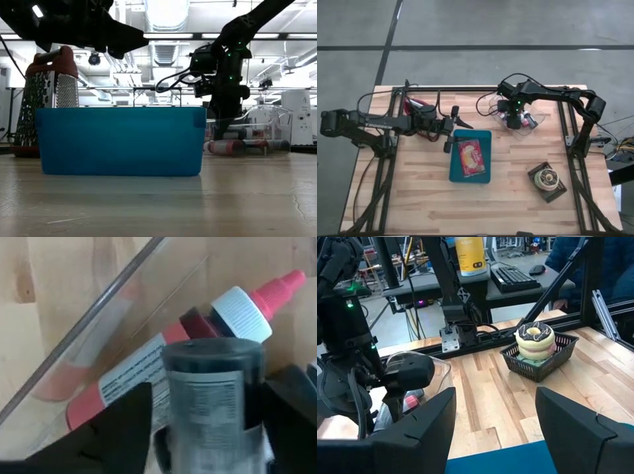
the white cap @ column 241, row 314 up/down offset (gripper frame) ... Up: 2 centimetres
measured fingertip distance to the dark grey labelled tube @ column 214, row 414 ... 2 centimetres
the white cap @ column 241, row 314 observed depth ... 13 centimetres
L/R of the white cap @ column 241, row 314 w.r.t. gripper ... Right
